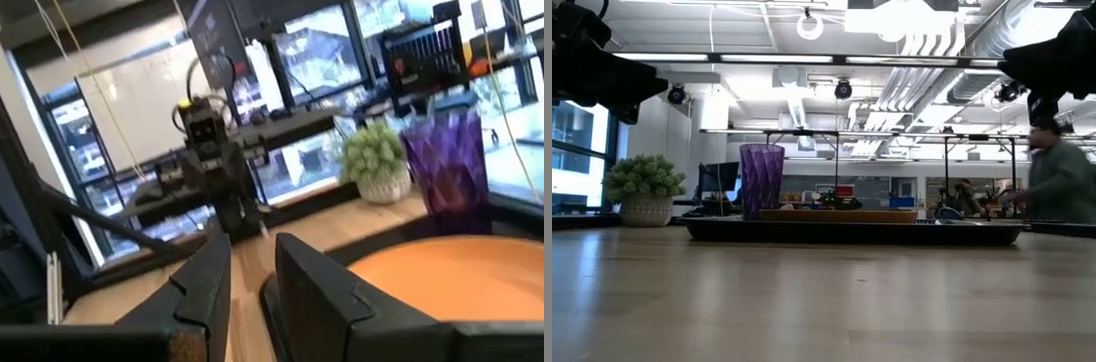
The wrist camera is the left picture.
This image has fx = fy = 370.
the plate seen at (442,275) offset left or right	23.9 centimeters to the right
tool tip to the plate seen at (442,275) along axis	25.8 centimeters
